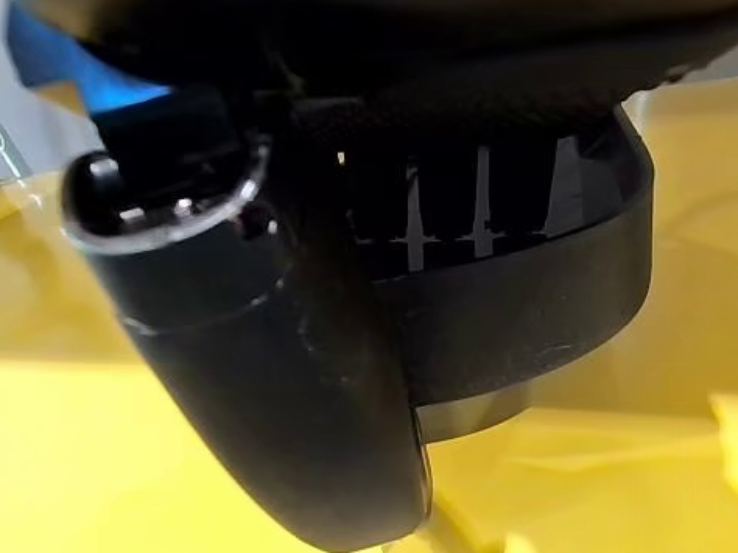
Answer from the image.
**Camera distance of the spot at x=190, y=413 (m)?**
0.063 metres

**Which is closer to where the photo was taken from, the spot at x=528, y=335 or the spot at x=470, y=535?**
The spot at x=528, y=335

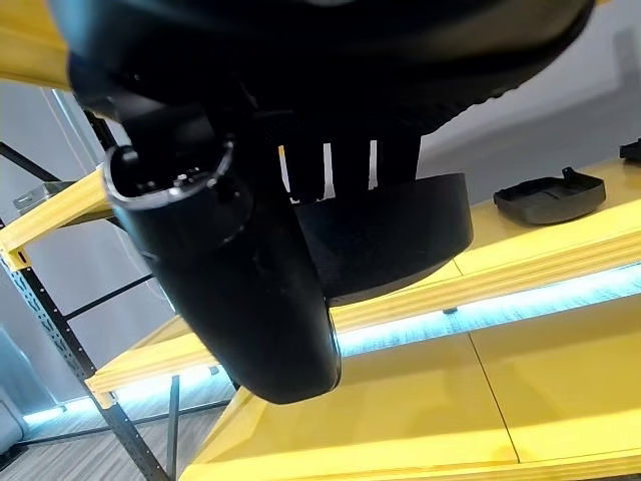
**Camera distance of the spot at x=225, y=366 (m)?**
0.070 metres

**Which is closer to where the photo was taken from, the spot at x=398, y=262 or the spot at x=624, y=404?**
The spot at x=398, y=262

